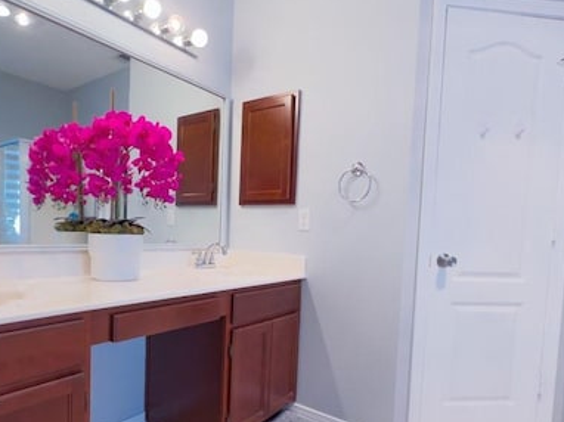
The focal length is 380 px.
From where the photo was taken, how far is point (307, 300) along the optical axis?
2.07 meters

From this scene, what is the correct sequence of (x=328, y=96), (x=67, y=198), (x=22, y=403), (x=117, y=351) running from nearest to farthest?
(x=22, y=403) → (x=67, y=198) → (x=117, y=351) → (x=328, y=96)

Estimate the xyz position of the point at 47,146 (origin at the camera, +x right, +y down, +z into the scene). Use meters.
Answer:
(-0.91, -0.25, 1.42)

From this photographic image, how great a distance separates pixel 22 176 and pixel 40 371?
0.81 meters

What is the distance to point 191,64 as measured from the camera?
7.08 ft

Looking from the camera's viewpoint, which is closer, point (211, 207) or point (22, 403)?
point (22, 403)

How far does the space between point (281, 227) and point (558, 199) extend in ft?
4.32

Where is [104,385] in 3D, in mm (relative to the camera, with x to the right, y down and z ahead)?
(-844, 828, 1641)

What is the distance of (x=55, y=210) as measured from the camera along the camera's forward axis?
1.47 meters

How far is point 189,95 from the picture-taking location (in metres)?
2.18

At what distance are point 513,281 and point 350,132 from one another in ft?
3.46

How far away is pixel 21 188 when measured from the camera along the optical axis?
4.51 ft

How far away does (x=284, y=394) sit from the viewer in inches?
77.4

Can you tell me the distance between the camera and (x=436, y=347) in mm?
1867

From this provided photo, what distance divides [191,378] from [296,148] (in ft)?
4.30

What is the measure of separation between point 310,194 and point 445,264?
2.42 feet

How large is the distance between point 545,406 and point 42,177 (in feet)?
8.26

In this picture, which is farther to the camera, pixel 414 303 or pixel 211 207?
pixel 211 207

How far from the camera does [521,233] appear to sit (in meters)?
1.96

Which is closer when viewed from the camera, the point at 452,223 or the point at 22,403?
the point at 22,403

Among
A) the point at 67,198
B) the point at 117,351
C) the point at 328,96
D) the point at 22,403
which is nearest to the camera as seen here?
the point at 22,403

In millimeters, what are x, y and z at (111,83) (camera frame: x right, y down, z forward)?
(-781, -568, 1720)

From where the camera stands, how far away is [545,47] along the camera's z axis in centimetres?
202
